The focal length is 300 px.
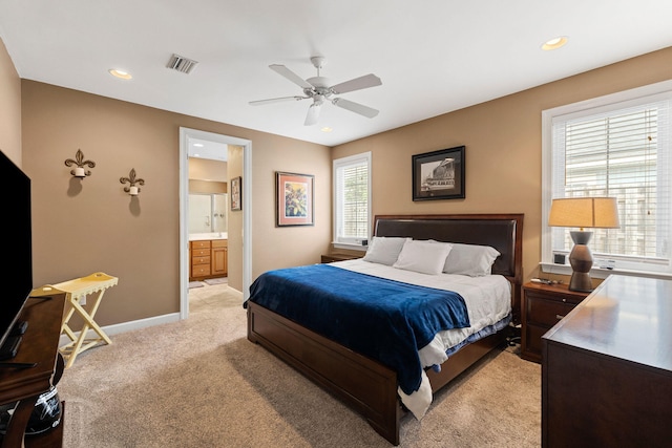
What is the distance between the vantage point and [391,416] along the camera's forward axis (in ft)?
5.82

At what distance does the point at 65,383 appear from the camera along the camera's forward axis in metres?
2.39

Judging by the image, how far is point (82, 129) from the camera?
10.7 ft

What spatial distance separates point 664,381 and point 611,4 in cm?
234

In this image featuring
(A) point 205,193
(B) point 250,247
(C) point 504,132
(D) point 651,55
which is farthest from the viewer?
(A) point 205,193

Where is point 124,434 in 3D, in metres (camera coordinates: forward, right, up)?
(1.84, -1.31, -1.30)

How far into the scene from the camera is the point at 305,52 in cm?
247

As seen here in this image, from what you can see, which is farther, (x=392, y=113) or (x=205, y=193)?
(x=205, y=193)

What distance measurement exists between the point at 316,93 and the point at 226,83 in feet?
3.56

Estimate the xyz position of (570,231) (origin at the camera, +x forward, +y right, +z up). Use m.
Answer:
(2.92, 2.30, -0.07)

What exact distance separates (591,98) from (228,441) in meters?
4.04

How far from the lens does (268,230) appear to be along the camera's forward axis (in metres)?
4.83

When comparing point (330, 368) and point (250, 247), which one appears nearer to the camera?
point (330, 368)

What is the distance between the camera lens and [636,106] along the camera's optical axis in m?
2.57

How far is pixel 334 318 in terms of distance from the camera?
87.2 inches

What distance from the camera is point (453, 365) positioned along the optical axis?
2.27 meters

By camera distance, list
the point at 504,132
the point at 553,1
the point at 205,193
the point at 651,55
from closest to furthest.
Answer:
the point at 553,1
the point at 651,55
the point at 504,132
the point at 205,193

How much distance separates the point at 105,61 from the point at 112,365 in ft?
8.92

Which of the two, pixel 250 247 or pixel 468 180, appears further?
pixel 250 247

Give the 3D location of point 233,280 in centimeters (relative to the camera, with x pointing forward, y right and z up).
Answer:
(559, -192, -106)

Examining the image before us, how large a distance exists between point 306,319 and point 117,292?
2.50 m

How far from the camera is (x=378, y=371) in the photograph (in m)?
1.85

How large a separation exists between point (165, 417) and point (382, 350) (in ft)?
5.04
